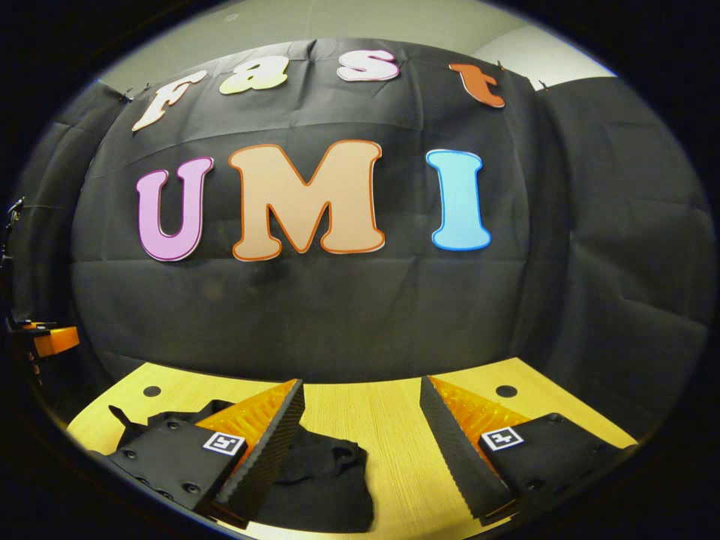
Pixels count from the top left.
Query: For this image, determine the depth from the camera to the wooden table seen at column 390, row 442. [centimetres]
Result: About 34 centimetres.
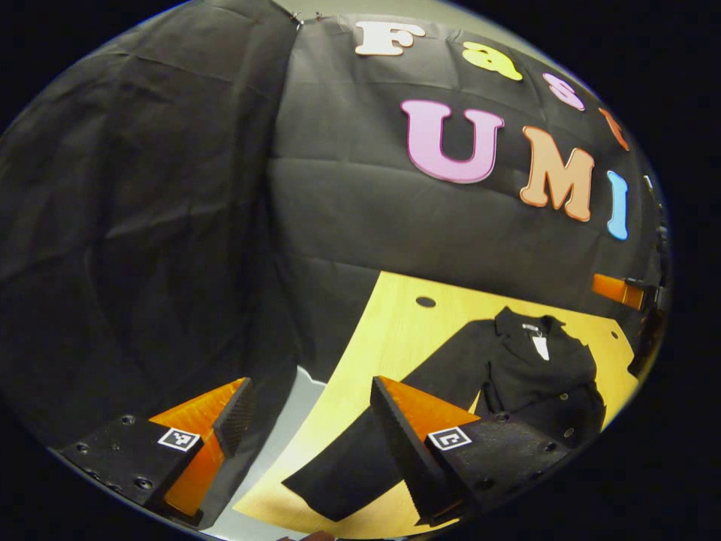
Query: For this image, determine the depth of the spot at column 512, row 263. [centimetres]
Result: About 66 centimetres.
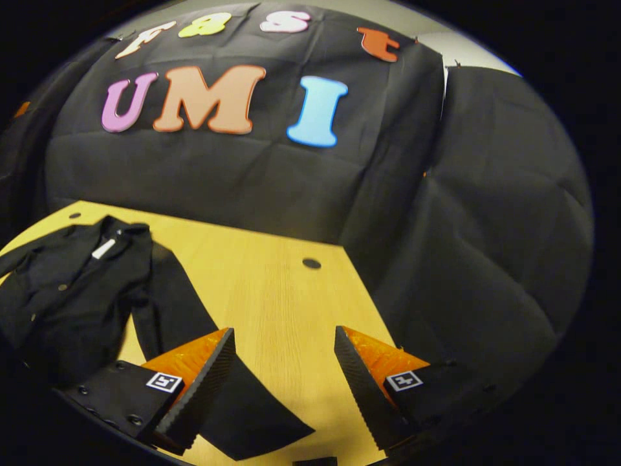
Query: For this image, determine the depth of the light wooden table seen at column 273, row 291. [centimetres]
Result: About 44 centimetres.
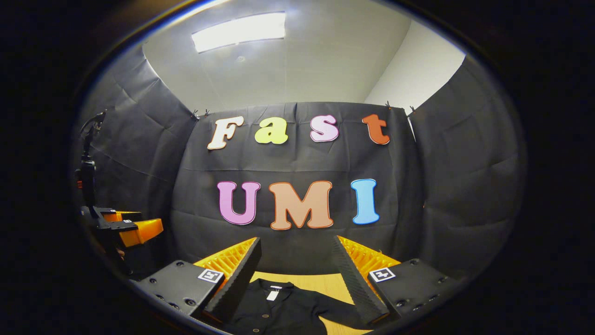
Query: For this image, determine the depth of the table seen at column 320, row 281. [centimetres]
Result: About 70 centimetres.
